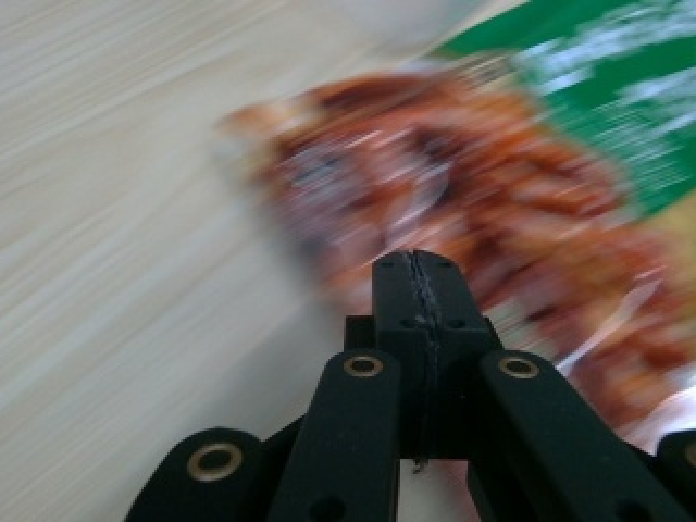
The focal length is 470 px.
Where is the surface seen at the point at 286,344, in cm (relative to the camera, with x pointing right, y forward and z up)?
(-1.8, 13.9, -2.4)

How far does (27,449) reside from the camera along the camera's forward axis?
0.13 metres

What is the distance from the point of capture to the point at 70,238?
15.2 centimetres

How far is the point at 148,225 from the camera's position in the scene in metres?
0.15

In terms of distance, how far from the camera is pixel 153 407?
0.13 m

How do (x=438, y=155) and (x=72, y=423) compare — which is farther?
(x=438, y=155)

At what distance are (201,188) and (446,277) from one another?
3.93 inches

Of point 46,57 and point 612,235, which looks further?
point 46,57

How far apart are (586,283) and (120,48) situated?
7.41 inches

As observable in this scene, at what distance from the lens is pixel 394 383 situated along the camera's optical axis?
67 mm

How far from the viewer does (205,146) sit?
6.59 inches

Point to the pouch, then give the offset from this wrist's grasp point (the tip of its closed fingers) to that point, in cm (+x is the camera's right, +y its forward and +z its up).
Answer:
(516, 196), offset (3.9, 3.6, 2.8)

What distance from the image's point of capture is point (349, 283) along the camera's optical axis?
13.8cm

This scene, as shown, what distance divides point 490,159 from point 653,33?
3.94 inches

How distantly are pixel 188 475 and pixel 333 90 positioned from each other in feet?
0.46

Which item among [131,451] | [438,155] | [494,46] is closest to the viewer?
[131,451]

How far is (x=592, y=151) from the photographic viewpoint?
6.27 inches

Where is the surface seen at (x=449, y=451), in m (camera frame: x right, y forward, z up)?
(0.017, 0.078, -0.032)
